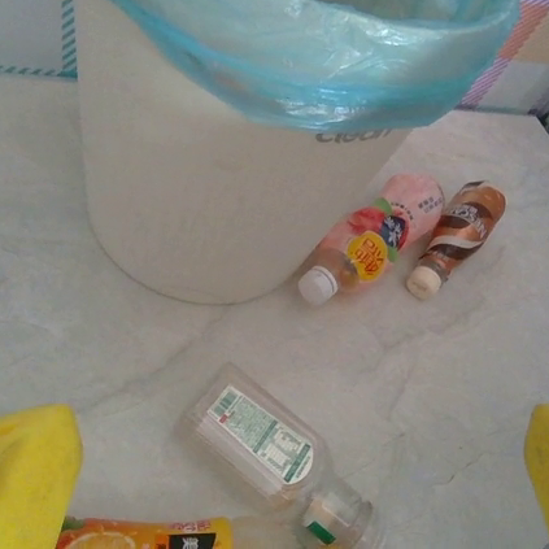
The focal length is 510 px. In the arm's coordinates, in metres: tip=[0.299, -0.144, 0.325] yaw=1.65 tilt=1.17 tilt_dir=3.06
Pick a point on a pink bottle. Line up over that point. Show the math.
Pink bottle: at (378, 231)
Going straight down, the gripper lands: below the picture
Error right in the picture ≈ 0.162 m
Error up in the picture ≈ 0.273 m
Picture right, in the arm's axes = (cos(yaw), sin(yaw)) = (cos(1.65), sin(1.65)) = (-0.079, 0.997)
Picture up, in the arm's axes = (-sin(yaw), cos(yaw)) = (-0.997, -0.079)
Move = error right × picture right + error up × picture up = 0.162 × (-0.079, 0.997) + 0.273 × (-0.997, -0.079) = (-0.285, 0.140) m
Goal = tip + move = (0.299, -0.144) + (-0.285, 0.140) = (0.014, -0.004) m
Length of the move = √((-0.285)² + 0.140²) = 0.318 m
Lined up before the move (within 0.02 m)? 0.318 ≥ 0.02, so no
